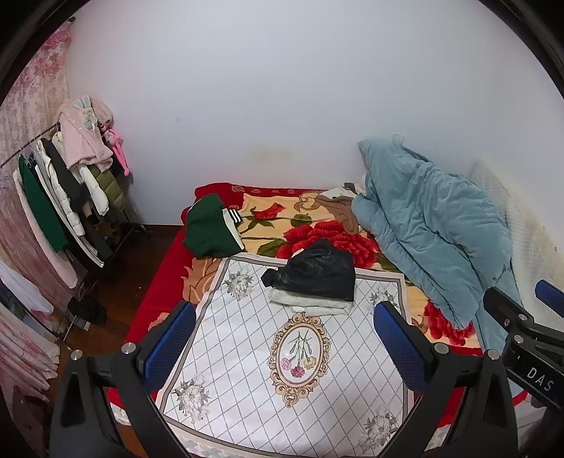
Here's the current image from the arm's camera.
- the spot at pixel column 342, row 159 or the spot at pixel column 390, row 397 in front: spot at pixel column 390, row 397
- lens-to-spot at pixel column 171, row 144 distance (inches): 51.4
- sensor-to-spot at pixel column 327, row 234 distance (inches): 42.2
